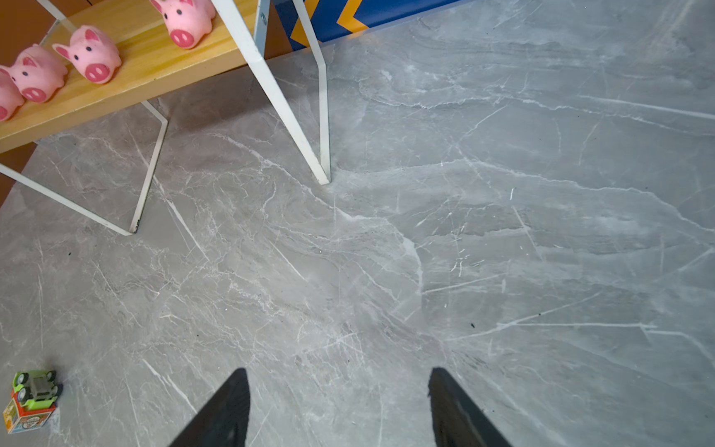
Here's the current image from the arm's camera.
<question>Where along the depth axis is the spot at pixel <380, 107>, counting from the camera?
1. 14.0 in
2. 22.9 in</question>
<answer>1.</answer>
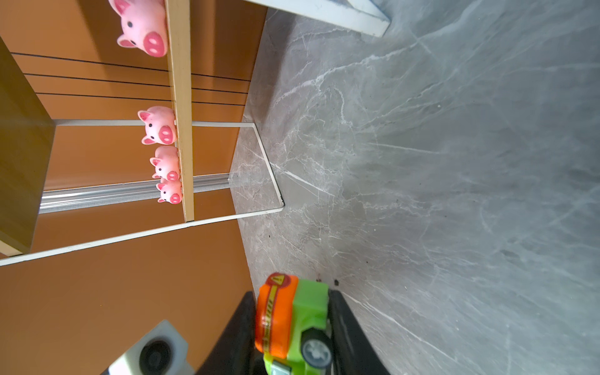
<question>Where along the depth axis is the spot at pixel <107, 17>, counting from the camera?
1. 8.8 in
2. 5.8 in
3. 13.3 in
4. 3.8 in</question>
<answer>3.</answer>
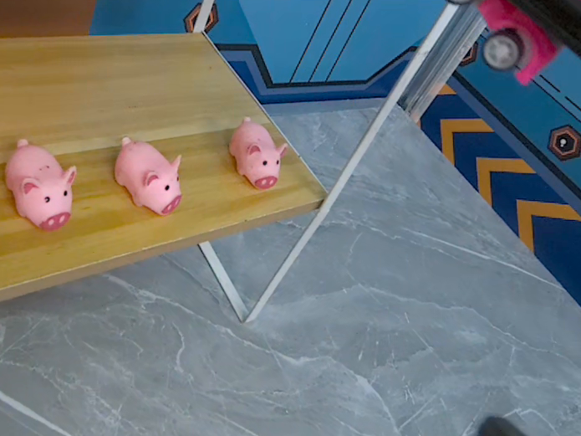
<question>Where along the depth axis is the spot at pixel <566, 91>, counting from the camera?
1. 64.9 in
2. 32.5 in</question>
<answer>2.</answer>
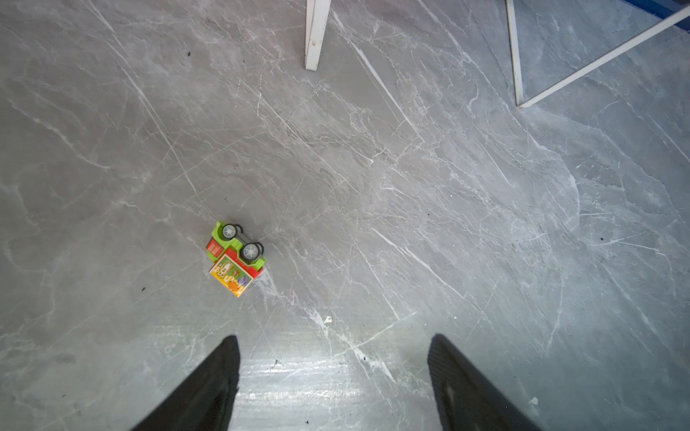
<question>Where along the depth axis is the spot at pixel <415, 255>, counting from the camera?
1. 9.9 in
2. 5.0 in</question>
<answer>1.</answer>
